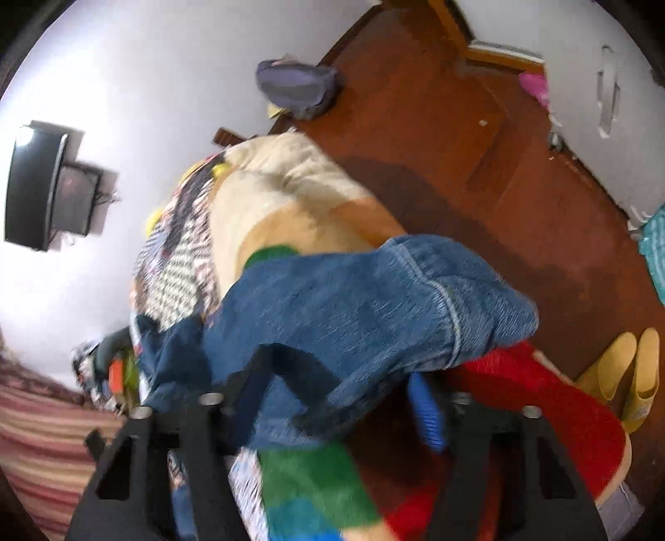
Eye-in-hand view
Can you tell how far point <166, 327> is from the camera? Approximately 39.7 centimetres
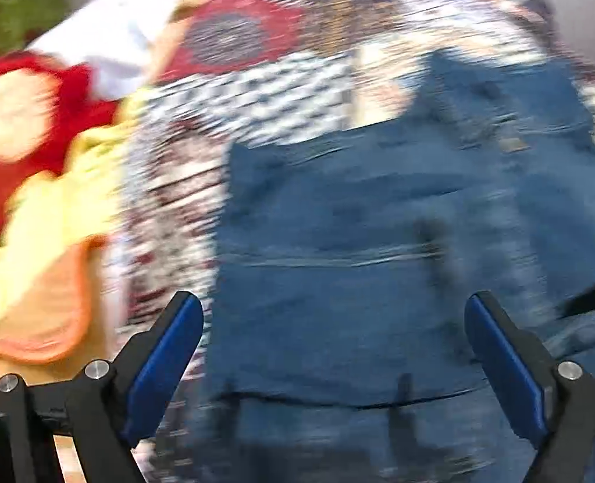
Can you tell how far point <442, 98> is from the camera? Approximately 27.7 centimetres
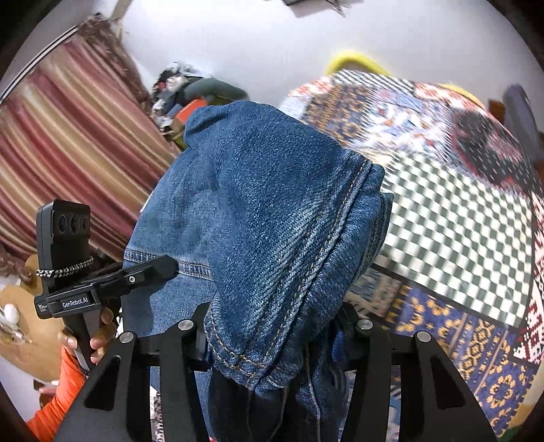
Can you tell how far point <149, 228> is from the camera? Approximately 17.4 centimetres
